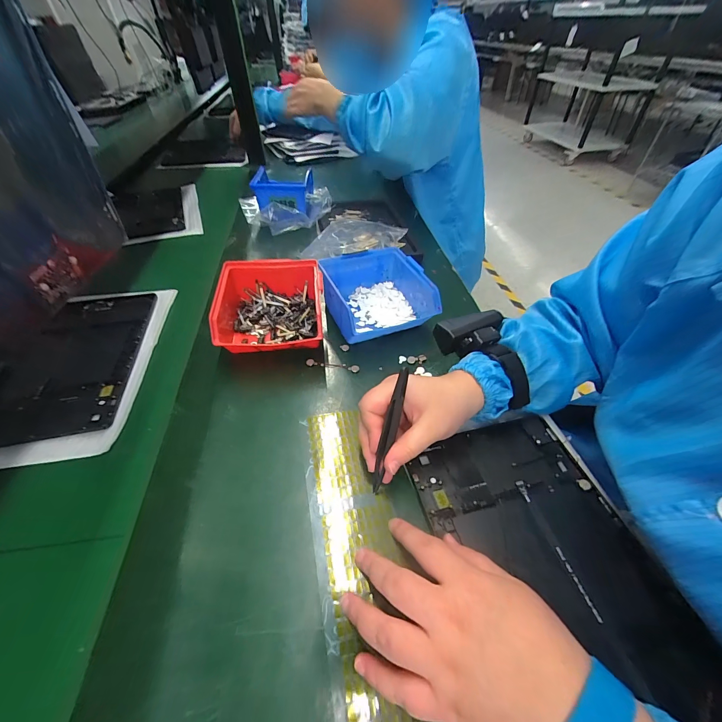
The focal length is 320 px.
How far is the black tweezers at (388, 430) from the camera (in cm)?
27.6
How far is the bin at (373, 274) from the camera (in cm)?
43.6
